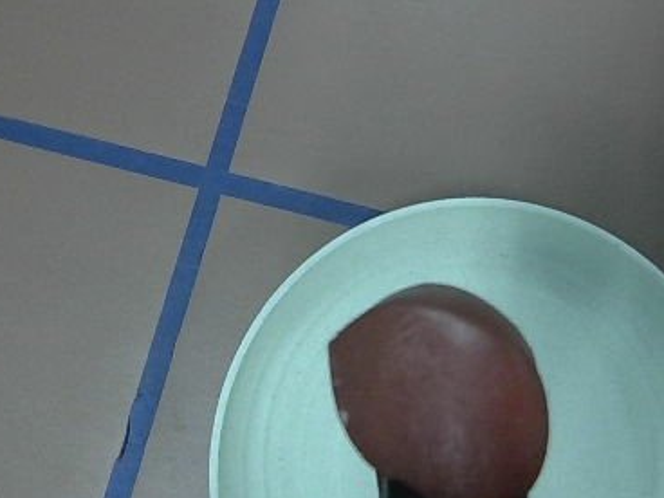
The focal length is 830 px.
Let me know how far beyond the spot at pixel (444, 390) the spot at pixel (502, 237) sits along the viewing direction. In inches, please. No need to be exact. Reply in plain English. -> 7 inches farther.
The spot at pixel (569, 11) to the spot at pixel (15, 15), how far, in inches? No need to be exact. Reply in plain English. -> The distance is about 10 inches.
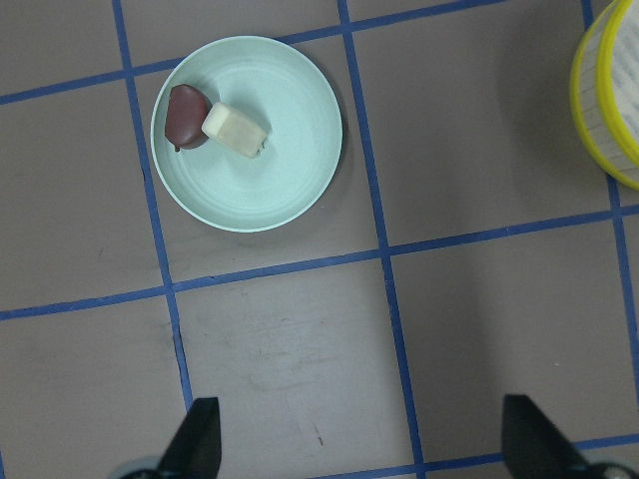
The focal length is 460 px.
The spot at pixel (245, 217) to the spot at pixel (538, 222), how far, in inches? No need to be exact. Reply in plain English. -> The distance is about 12 inches.
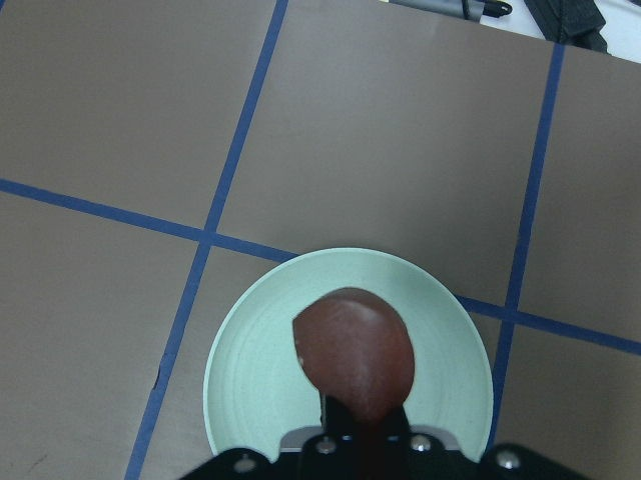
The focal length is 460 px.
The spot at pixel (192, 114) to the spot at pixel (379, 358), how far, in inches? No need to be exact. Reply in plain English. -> The distance is about 12 inches.
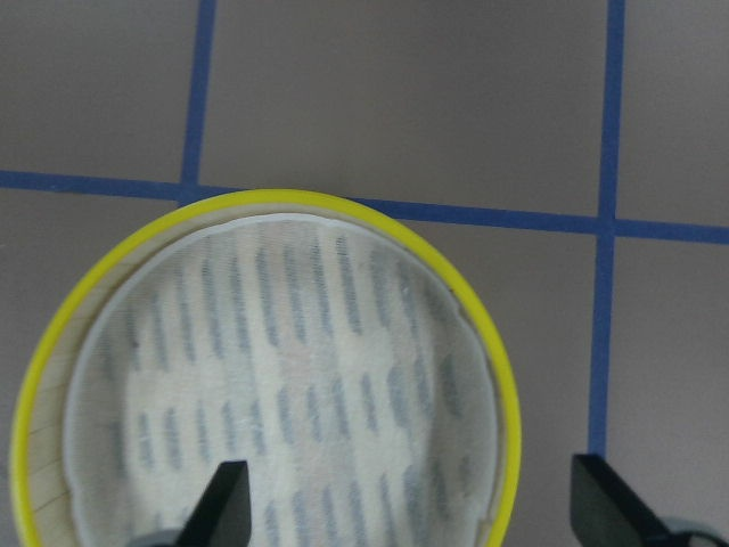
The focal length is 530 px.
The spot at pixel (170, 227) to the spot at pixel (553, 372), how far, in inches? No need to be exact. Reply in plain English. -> The distance is about 8 inches.
